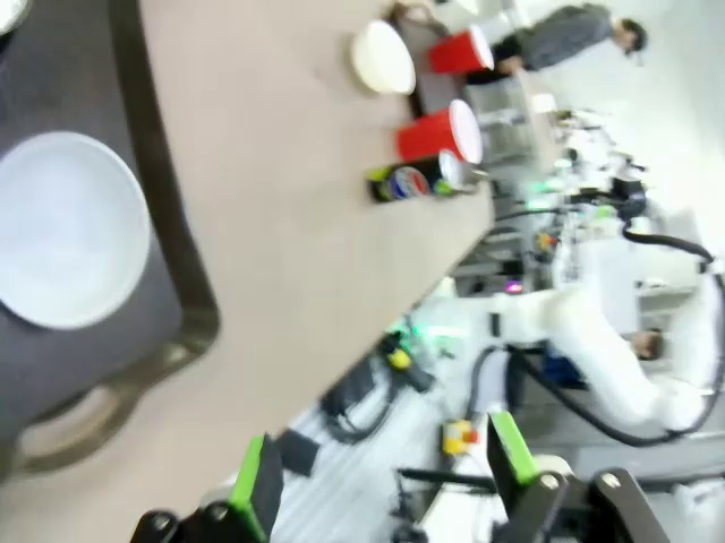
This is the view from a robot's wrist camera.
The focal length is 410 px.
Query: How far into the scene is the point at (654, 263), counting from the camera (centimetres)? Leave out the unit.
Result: 323.6
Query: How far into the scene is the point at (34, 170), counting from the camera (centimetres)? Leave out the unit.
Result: 20.7
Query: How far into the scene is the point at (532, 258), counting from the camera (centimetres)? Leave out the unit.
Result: 268.0
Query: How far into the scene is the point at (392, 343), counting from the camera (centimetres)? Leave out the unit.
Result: 85.0
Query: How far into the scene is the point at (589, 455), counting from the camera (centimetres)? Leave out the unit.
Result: 258.6
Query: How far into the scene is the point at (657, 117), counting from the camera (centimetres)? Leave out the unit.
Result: 302.0
